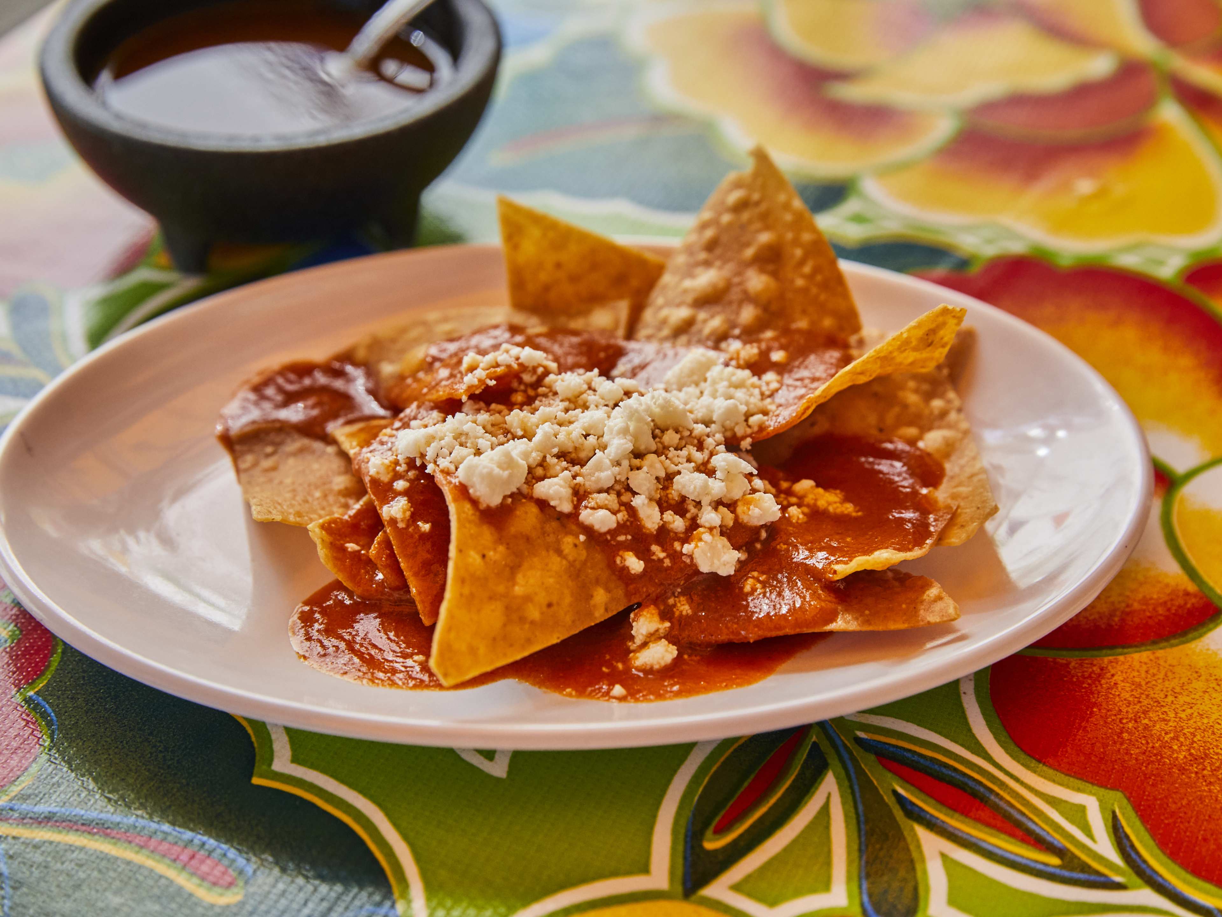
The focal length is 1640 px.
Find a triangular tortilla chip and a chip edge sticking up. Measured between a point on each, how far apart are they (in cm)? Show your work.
Triangular tortilla chip: at (914, 424), depth ≈ 36.0 cm
Chip edge sticking up: at (765, 276), depth ≈ 38.3 cm
Offset across the image ≈ 4.7 cm
Depth offset = 38.3 - 36.0 = 2.3 cm
Total distance = sqrt(offset across the image^2 + depth offset^2) = sqrt(4.7^2 + 2.3^2) = 5.2 cm
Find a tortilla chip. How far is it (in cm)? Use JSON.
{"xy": [805, 605], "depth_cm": 31.8}
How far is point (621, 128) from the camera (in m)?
0.520
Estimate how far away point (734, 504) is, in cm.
33.2
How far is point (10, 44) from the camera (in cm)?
56.1
